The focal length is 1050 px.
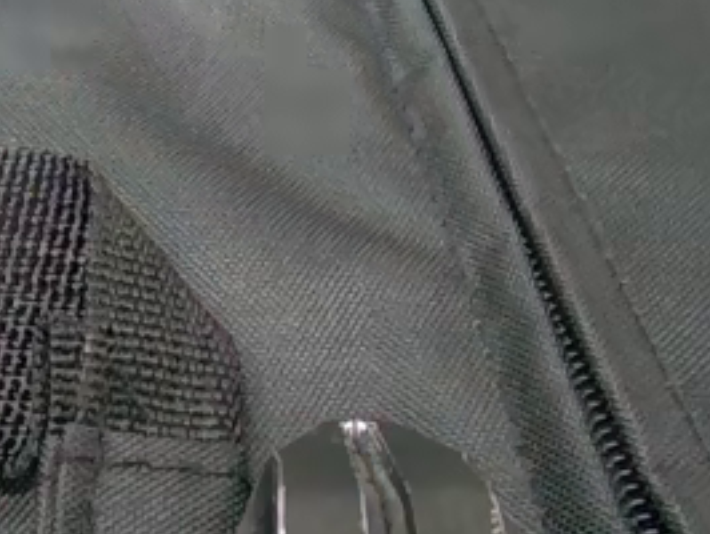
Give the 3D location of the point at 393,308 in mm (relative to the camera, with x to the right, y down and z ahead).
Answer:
(4, 5, 111)

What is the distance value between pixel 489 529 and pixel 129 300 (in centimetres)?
4.9

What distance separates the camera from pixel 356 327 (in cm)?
10.9

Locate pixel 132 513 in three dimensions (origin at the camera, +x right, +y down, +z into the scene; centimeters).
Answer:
(-2.0, 2.2, 9.0)

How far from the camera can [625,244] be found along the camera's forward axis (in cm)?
12.1

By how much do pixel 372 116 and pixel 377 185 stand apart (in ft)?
0.044

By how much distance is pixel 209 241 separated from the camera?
11.6 centimetres

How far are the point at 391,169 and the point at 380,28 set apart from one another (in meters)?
0.030

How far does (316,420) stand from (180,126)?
0.150ft

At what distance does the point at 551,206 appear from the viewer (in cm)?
11.9

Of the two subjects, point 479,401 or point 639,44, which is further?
point 639,44

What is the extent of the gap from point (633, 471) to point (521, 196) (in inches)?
1.49

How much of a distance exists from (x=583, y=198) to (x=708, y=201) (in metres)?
0.015

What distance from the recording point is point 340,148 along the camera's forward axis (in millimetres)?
129

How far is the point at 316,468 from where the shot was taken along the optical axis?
0.074 metres

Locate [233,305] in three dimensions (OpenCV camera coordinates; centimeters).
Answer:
(-1.3, 0.4, 11.0)

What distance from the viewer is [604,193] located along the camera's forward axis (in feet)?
0.415

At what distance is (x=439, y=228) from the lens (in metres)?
0.122

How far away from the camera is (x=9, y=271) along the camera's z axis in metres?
0.103

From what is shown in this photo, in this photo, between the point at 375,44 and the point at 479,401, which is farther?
the point at 375,44
